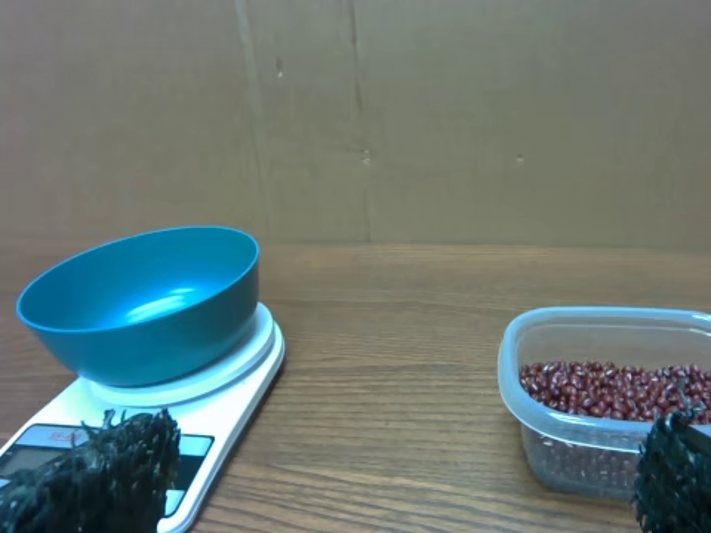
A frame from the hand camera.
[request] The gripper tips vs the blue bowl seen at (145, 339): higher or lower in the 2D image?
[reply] lower
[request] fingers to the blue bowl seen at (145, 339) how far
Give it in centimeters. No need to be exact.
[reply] 27 centimeters
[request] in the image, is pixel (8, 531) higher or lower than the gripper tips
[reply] lower
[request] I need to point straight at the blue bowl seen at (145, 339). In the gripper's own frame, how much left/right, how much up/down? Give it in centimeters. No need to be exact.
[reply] 17 centimeters left and 10 centimeters down
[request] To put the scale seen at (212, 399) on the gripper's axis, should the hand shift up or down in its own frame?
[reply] down
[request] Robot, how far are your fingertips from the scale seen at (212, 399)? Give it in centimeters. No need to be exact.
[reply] 30 centimeters
